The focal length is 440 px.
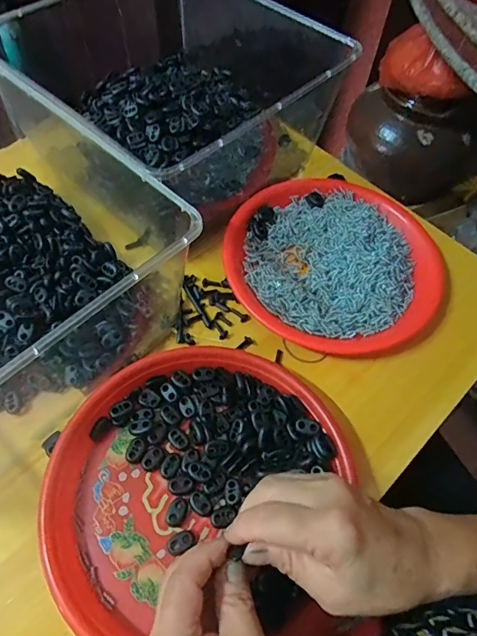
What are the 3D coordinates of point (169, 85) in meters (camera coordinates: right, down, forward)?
(-0.083, -0.278, 0.529)

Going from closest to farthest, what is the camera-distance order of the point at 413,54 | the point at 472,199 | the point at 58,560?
the point at 58,560 < the point at 413,54 < the point at 472,199

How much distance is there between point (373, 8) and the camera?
1.015 meters

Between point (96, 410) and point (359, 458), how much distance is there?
0.231 meters

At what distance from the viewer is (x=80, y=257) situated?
1.468ft

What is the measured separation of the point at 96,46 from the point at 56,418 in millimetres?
997

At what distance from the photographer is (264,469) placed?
0.359 metres

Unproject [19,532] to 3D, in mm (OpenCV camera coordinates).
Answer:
(-170, 167, 342)

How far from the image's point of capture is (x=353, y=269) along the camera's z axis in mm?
464

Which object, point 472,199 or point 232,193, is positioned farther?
point 472,199

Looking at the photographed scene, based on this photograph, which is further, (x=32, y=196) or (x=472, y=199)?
(x=472, y=199)

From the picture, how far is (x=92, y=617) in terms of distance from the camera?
30.0cm

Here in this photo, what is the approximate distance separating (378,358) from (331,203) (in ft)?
0.637

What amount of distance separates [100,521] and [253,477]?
0.124 m

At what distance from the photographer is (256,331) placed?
0.443 metres

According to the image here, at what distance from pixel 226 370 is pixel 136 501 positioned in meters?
0.131

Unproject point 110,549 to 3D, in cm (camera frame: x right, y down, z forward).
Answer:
(-9.8, 17.7, 33.7)

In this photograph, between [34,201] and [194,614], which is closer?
[194,614]

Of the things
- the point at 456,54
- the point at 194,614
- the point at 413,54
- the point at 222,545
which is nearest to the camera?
the point at 194,614

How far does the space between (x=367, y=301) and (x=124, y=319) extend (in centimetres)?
24.2

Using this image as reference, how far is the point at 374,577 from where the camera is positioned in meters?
0.232

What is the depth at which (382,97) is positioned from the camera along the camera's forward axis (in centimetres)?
98.3

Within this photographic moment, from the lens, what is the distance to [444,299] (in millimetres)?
473
